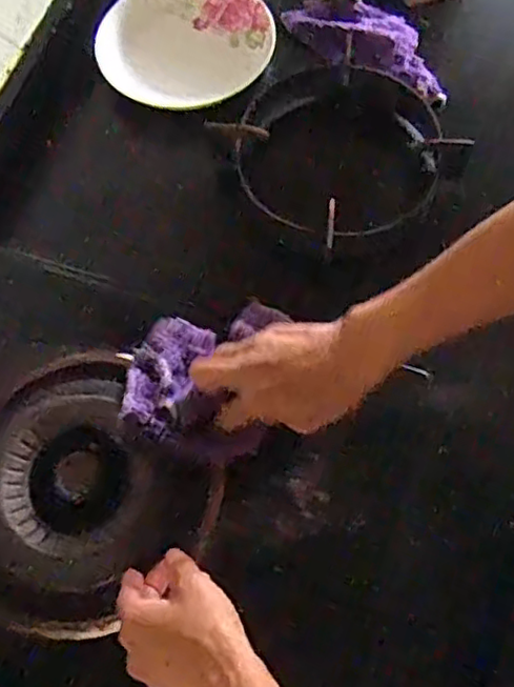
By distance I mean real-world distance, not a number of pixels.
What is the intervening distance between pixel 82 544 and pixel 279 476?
16.1cm

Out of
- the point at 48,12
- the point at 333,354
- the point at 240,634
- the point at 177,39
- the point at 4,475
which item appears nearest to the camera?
the point at 240,634

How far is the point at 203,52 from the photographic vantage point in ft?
2.547

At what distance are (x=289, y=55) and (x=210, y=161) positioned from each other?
18.4 cm

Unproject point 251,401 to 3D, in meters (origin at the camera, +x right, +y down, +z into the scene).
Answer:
(-0.004, 0.041, 0.491)

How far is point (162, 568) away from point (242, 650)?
10.2 cm

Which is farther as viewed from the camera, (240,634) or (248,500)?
(248,500)

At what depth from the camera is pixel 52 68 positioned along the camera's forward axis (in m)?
0.706

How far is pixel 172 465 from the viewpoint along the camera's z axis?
0.562m

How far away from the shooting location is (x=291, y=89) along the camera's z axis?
0.694m

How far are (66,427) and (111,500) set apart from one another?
7.0 cm

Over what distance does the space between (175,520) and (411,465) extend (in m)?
0.192

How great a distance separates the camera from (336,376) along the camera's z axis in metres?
0.476

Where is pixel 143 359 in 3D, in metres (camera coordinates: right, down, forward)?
(-0.097, 0.013, 0.586)

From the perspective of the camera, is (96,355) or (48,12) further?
(48,12)

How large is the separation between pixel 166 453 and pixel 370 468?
6.50 inches

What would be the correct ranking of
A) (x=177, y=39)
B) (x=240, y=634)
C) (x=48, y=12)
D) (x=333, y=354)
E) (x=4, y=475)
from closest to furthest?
(x=240, y=634), (x=333, y=354), (x=4, y=475), (x=48, y=12), (x=177, y=39)

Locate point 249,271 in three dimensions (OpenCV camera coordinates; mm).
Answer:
(-8, -78, 732)

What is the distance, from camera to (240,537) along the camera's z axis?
1.790ft

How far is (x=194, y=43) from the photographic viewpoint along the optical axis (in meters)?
0.780

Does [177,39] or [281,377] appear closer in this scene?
[281,377]

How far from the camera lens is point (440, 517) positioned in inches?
20.98

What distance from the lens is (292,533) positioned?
1.793 ft
